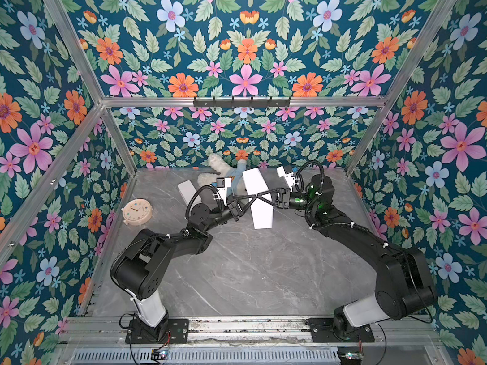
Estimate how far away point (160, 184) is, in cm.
117.7
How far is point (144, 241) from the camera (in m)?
0.51
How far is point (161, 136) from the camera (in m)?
1.10
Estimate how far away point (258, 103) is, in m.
0.94
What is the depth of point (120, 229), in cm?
102.4
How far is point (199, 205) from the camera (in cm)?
67.7
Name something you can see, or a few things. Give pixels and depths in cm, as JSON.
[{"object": "black hook rail", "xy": [214, 103], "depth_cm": 93.5}, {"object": "beige round clock", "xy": [136, 211], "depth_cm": 102.3}]
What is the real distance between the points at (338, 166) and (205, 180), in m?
0.74
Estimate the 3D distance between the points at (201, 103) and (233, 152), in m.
0.32
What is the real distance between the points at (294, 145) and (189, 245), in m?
0.79
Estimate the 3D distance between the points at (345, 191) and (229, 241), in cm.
64.3
